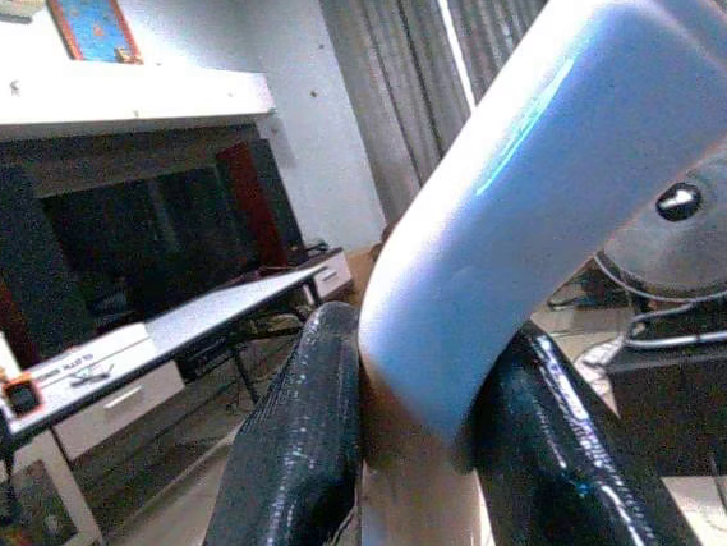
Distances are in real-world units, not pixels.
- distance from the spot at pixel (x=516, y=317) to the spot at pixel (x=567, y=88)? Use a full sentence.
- From the spot at pixel (x=516, y=317) to the spot at pixel (x=567, y=88) it is 29 mm.
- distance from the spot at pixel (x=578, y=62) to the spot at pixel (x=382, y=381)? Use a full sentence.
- From the spot at pixel (x=578, y=62) to the spot at pixel (x=382, y=381) it is 48 mm.
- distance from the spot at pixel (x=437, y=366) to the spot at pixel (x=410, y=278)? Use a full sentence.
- From the spot at pixel (x=437, y=366) to the spot at pixel (x=410, y=278) it is 12 mm.
